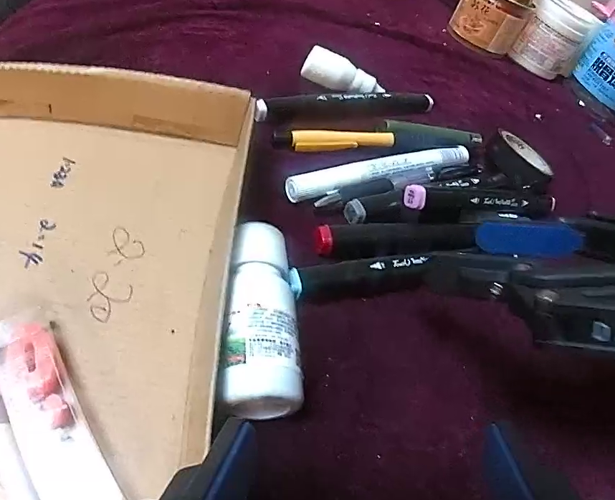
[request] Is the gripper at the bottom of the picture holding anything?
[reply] No, there is nothing between the two dark jaws at the bottom edge except the cloth.
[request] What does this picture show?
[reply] It shows markers, pens and bottles scattered on a maroon cloth next to an open cardboard box.
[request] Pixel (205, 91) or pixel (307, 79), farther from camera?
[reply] pixel (307, 79)
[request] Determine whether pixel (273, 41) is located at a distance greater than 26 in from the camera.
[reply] no
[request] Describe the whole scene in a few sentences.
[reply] An open cardboard box with handwriting inside it sits on the left of a dark maroon cloth, with a white bottle lying beside it. To the right is a loose group of markers and pens, along with a black roll and a small white bottle. A few jars and containers stand in the top right corner, and dark mechanical parts reach in from the right side and the bottom edge.
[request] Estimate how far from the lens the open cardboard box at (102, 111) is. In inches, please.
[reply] 9.4
